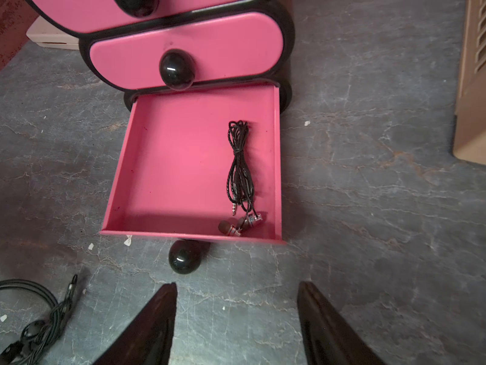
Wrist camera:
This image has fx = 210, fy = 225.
Pushing the bottom drawer seen at 168,199 leftward: does that bring it nearer the image centre? no
If each half of the frame held a separate inventory, which half's inventory, right or left, would contain the bottom drawer seen at 168,199? left
